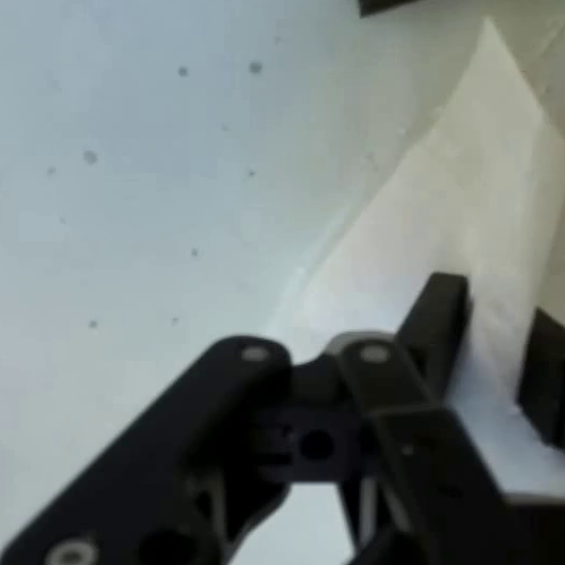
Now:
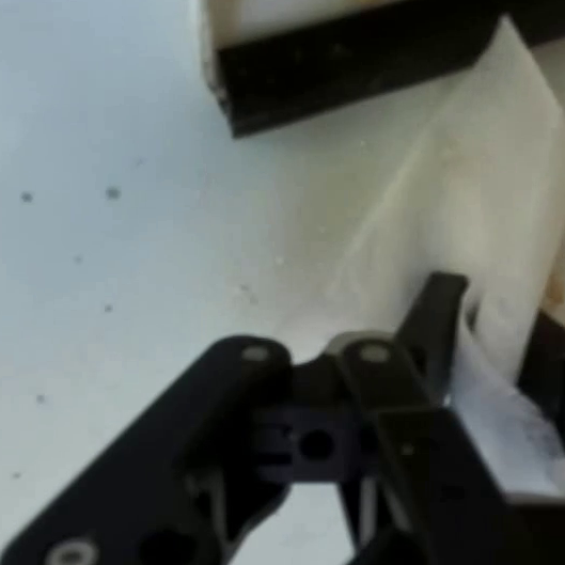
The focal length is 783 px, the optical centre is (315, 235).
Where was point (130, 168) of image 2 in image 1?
[271, 44]
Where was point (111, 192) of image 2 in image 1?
[254, 67]
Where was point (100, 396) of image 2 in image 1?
[244, 253]
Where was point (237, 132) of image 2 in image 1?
[364, 11]
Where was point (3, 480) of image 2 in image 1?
[163, 324]
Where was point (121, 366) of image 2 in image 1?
[261, 227]
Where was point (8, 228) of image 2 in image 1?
[167, 98]
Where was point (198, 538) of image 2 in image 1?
on the gripper
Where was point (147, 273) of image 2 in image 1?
[285, 142]
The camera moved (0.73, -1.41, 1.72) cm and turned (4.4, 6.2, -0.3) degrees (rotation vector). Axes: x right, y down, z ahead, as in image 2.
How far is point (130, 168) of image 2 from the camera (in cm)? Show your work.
Same point in image 1: (271, 44)
Lens distortion: small
Corrected for the turn = (271, 44) rotated by (-4.4, -6.2, 0.3) degrees = (187, 104)
Disparity in y = 104 − 168 = -64 px
Pixels from centre = 104 − 235 = -131 px
Depth = (focal length × move down − pixels from centre × move ahead) ÷ disparity = (783 × (-1.41) − (-131) × 1.72) ÷ (-64) = (-1104.03 − (-225.32)) ÷ (-64) = -878.71 ÷ (-64) = 13.7 cm
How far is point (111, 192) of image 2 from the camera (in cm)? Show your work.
Same point in image 1: (254, 67)
Lens distortion: small
Corrected for the turn = (254, 67) rotated by (-4.4, -6.2, 0.3) degrees = (170, 127)
Disparity in y = 127 − 192 = -65 px
Pixels from centre = 127 − 235 = -108 px
Depth = (focal length × move down − pixels from centre × move ahead) ÷ disparity = (783 × (-1.41) − (-108) × 1.72) ÷ (-65) = (-1104.03 − (-185.76)) ÷ (-65) = -918.27 ÷ (-65) = 14.1 cm
